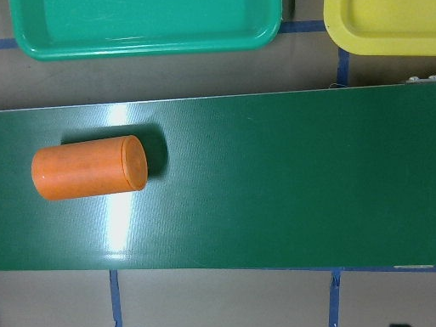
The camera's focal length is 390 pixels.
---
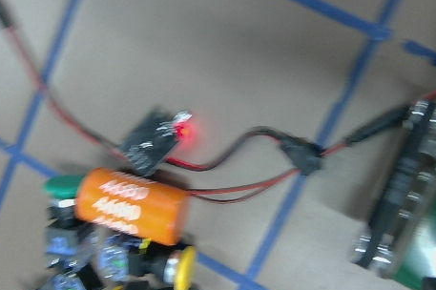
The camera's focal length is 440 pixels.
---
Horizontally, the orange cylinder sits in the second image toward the left.
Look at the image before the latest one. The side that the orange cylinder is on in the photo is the left.
